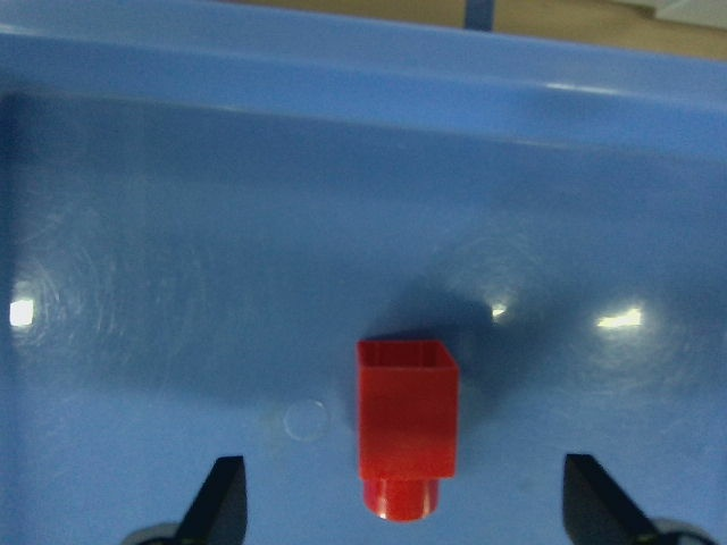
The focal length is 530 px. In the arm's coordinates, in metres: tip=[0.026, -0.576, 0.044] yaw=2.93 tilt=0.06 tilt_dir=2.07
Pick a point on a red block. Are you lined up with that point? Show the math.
Red block: pixel (408, 421)
Spot straight below the gripper: (405, 456)
Gap right in the picture ≈ 0.002 m
Gap up in the picture ≈ 0.012 m
Picture right, in the arm's axes = (cos(yaw), sin(yaw)) = (cos(2.93), sin(2.93)) = (-0.978, 0.210)
Picture up, in the arm's axes = (-sin(yaw), cos(yaw)) = (-0.210, -0.978)
Move = gap right × picture right + gap up × picture up = 0.002 × (-0.978, 0.210) + 0.012 × (-0.210, -0.978) = (-0.004, -0.011) m
Goal = tip + move = (0.026, -0.576) + (-0.004, -0.011) = (0.022, -0.587) m
Distance to move = √((-0.004)² + (-0.011)²) = 0.012 m
Lined up (within 0.02 m)? 0.012 < 0.02, so yes
